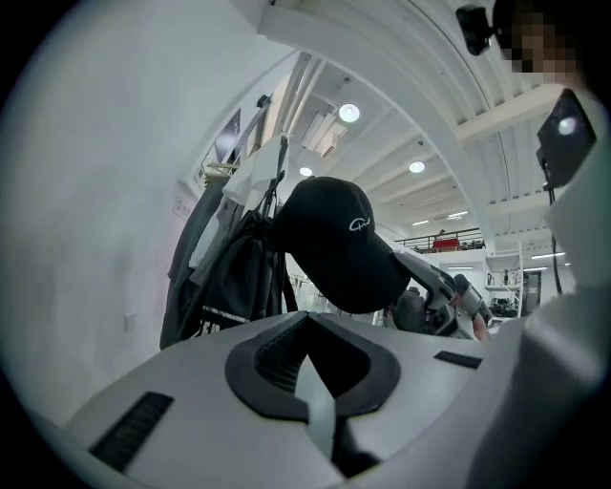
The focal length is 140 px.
Query: I'd like the distance from the camera to the point at x=257, y=143. In cm, please. Round it. Don't use digits.
Result: four hundred twenty-five centimetres
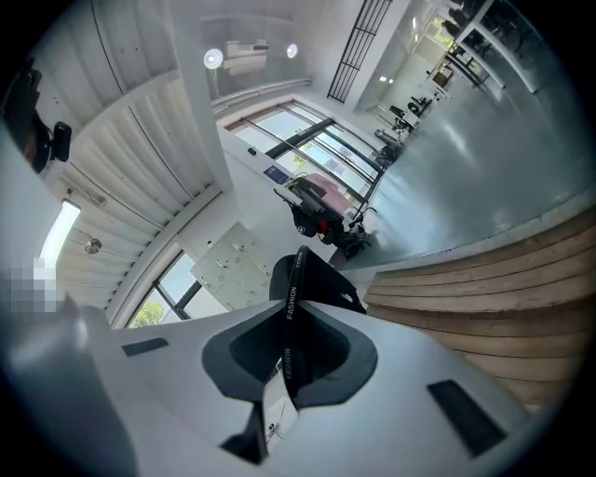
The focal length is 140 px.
Query: I'd like the distance from the camera to the point at x=229, y=216. In cm, please. Round it. Don't use digits.
Result: two hundred thirty-five centimetres
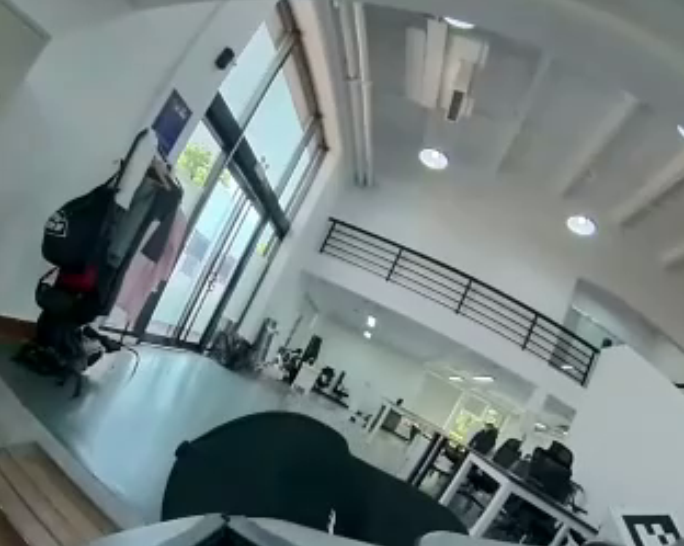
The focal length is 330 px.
Query: I'd like the distance from the camera to the point at x=294, y=108. In cm, please. Round it. Don't use digits.
Result: five hundred thirty-nine centimetres
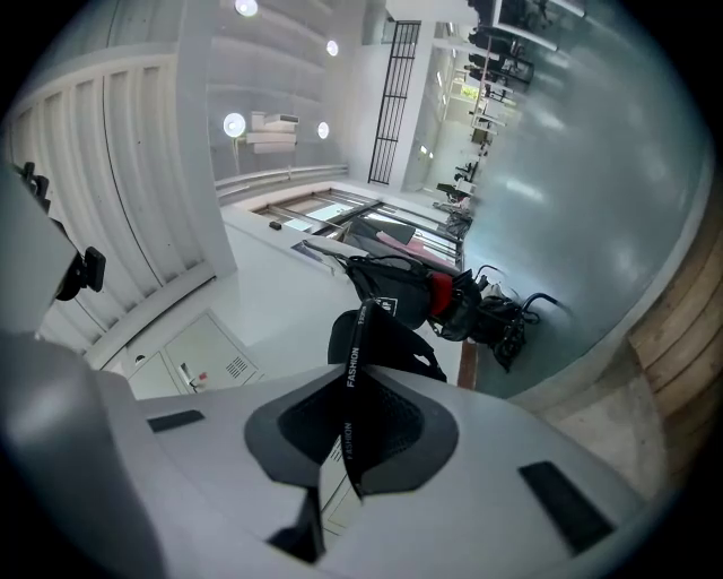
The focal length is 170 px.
Query: I'd like the distance from the camera to the point at x=298, y=190. In cm, please. Round it. Don't use digits.
Result: four hundred sixty-nine centimetres
